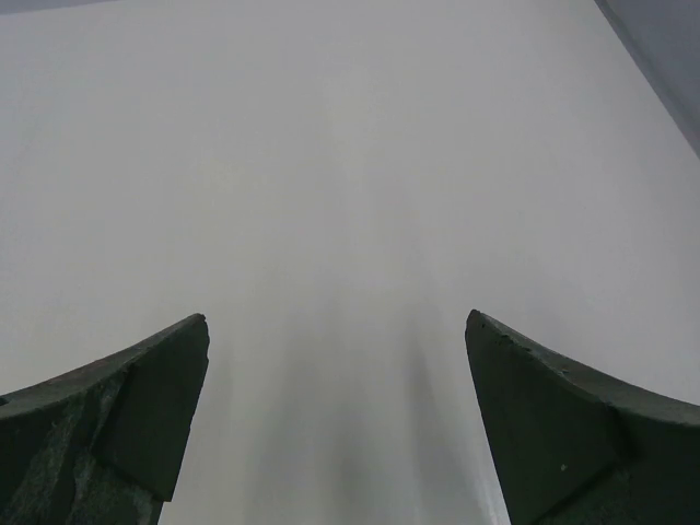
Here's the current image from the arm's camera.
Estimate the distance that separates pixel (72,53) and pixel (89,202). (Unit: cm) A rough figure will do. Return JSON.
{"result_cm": 20}
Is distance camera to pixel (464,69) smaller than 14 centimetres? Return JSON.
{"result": false}
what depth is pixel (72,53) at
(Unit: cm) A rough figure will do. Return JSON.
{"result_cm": 39}
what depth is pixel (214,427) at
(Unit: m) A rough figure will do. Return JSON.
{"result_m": 0.21}
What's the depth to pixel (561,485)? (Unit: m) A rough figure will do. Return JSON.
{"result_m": 0.09}
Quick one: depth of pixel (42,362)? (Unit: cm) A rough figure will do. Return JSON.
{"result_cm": 23}
